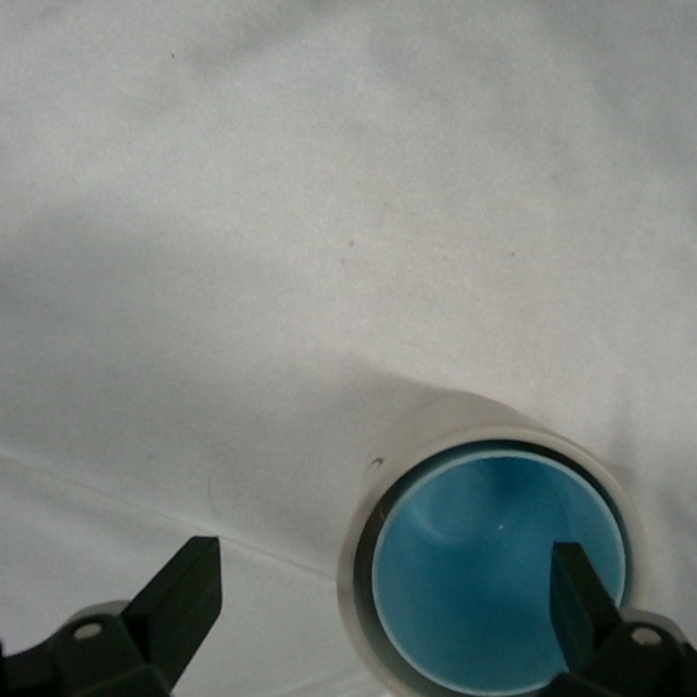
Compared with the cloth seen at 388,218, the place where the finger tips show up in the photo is lower.
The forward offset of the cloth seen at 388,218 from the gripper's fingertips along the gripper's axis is 83 millimeters.
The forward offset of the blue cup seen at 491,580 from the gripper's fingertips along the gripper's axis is 47 millimeters.
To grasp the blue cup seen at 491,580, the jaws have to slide right.
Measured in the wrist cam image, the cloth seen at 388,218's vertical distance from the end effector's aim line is 113 millimeters up.
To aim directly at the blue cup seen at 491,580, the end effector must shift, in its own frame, down.
